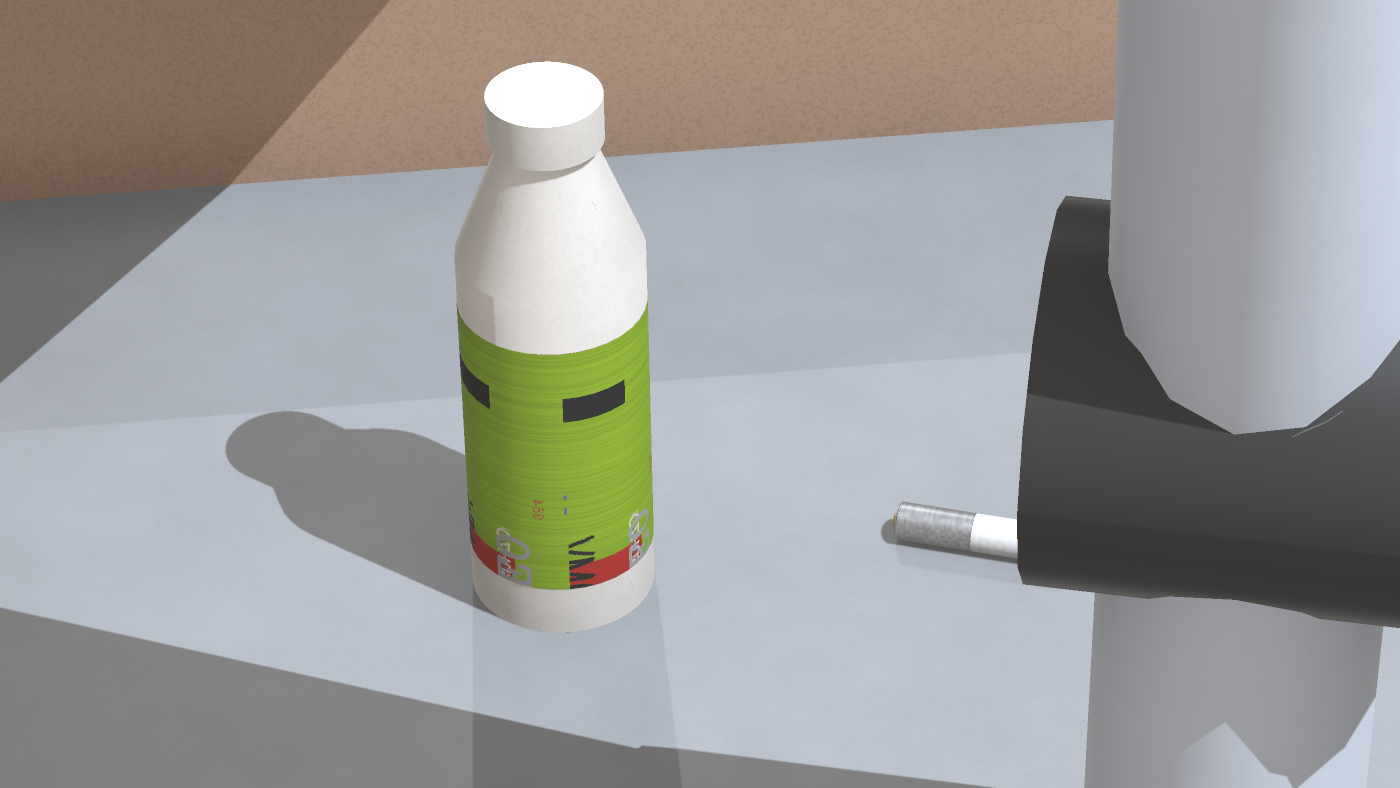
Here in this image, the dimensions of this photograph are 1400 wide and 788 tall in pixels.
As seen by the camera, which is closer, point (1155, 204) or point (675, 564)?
point (1155, 204)

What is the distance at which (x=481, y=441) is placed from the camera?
3.780 feet

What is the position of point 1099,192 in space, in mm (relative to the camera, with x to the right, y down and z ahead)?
(121, -61, 1340)

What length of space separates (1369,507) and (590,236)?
0.278m

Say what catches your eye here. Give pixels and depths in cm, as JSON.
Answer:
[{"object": "bottle", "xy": [554, 362], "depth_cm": 112.5}]

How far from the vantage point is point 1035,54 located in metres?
1.353

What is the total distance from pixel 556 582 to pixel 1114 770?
23.4 cm

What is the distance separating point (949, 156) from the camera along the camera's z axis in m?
1.356

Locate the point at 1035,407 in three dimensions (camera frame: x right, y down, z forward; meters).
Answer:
(0.069, 0.003, 0.905)

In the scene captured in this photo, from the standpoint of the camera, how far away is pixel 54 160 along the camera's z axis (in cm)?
133.7

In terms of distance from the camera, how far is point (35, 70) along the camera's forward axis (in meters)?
1.317

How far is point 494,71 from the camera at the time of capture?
4.380ft

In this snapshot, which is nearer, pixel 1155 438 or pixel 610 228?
pixel 1155 438

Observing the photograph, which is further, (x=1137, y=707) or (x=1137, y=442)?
(x=1137, y=707)

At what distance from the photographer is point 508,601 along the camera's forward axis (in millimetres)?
1179

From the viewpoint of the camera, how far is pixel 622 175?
1.350 m

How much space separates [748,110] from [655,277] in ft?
0.247

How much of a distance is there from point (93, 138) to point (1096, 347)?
510mm
